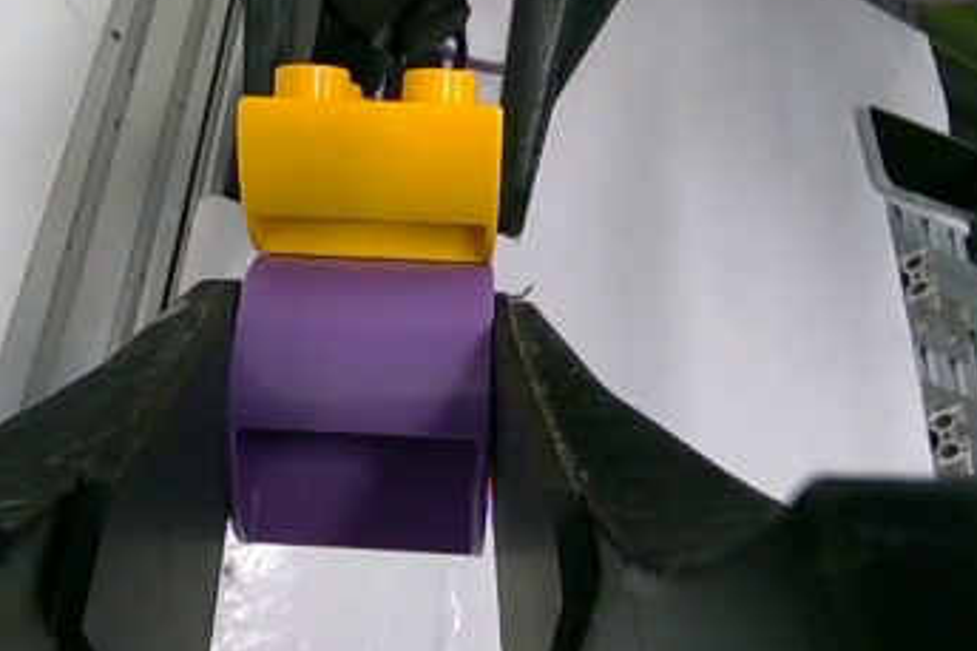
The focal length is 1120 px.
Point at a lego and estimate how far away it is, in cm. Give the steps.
Location: (353, 174)
Edges: (238, 161), (499, 167)
Span in pixels = √((499 - 238)² + (167 - 161)²) = 261 px
Physical span ≈ 3.2 cm
Distance = focal length × physical span / span in pixels = 1120 × 3.2 / 261 = 13.7 cm
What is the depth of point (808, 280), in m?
0.742
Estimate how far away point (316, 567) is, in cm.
48.0
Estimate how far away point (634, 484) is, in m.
0.082
